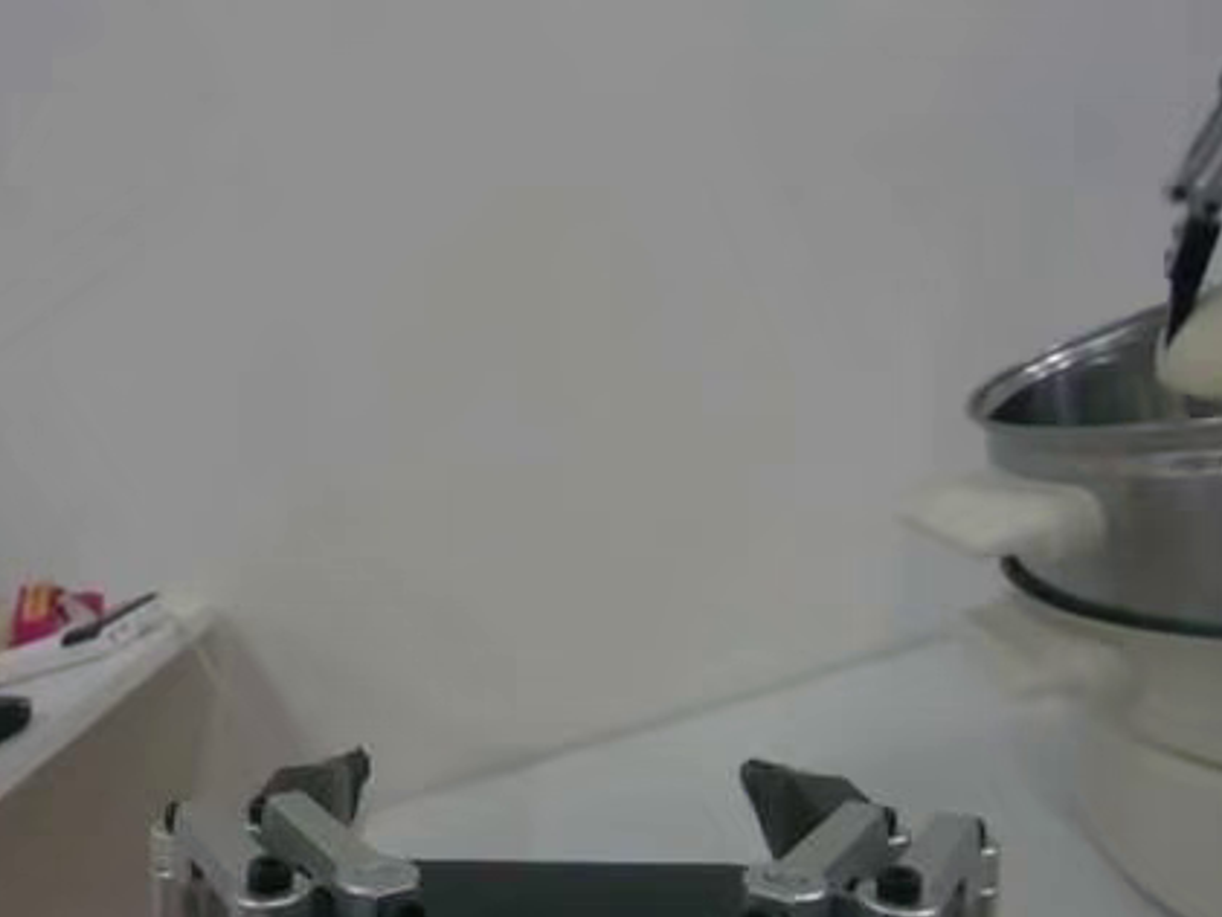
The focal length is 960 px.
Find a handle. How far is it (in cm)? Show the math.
Position in the image: (991, 512)
Edge pixels: (907, 508), (1104, 524)
Apparent size = √((1104 - 907)² + (524 - 508)²) = 198 px
Actual size ≈ 8.0 cm
Distance = focal length · actual size / apparent size = 960 · 8.0 / 198 = 38.8 cm
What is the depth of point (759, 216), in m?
0.664
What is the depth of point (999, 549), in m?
0.346
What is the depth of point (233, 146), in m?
0.686
